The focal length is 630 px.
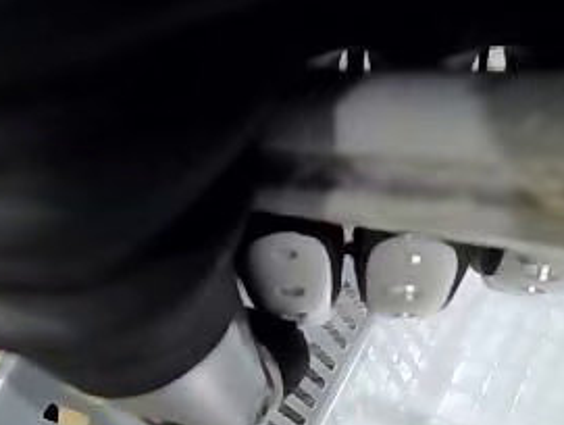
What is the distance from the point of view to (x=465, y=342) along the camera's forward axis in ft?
1.151

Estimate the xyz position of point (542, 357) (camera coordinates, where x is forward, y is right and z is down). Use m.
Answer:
(0.327, 0.140, 0.077)

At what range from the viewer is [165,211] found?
0.064 metres

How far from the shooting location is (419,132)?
70 mm

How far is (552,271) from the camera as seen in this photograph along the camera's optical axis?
90mm

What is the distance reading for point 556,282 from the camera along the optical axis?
93 mm

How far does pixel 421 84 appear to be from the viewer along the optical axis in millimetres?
72

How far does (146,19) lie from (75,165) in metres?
0.013

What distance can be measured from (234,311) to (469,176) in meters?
0.037

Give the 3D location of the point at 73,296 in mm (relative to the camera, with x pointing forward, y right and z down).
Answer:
(67, -22, 9)

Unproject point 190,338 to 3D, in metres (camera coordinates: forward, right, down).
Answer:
(0.080, -0.012, 0.016)

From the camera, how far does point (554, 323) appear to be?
334 millimetres

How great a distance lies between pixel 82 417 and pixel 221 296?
7.83 inches

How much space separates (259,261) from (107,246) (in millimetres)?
36

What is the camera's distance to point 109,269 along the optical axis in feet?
0.216

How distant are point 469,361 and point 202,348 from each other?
0.954ft

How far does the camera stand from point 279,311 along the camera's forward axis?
10.4 centimetres

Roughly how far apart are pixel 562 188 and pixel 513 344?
0.304 metres
